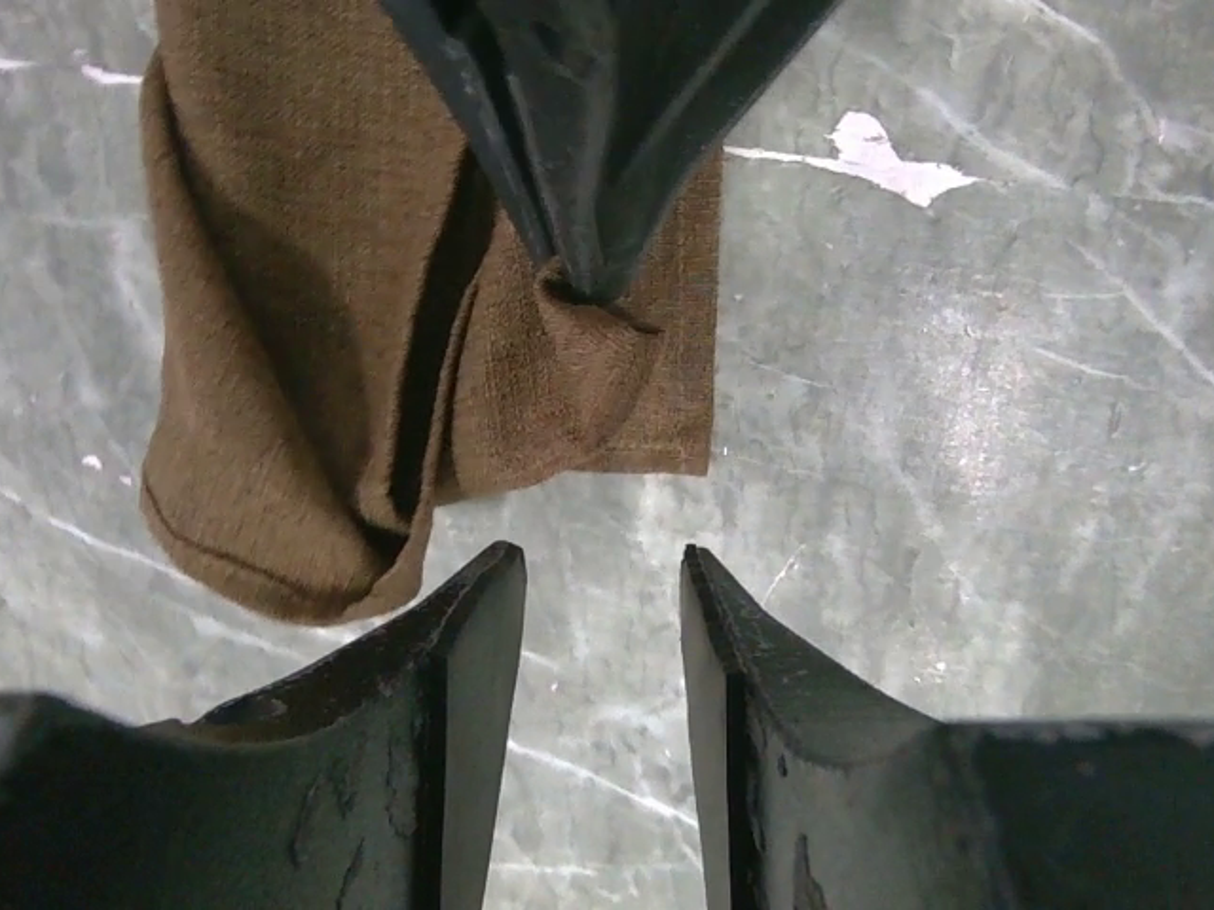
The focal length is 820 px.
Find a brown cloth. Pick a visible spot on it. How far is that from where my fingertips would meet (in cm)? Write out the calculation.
Where the fingertips would meet: at (599, 556), depth ≈ 14.9 cm
Brown cloth: at (391, 380), depth ≈ 19.3 cm
Forward = object depth - fingertip depth = 19.3 - 14.9 = 4.4 cm
Right of the fingertips ≈ -5.1 cm
Down from the fingertips ≈ -3.6 cm
Distance = √(forward² + right² + down²) = √(4.4² + (-5.1)² + (-3.6)²) = 7.6 cm
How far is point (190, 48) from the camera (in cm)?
17.5
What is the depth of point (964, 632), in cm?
22.0
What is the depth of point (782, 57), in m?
0.14
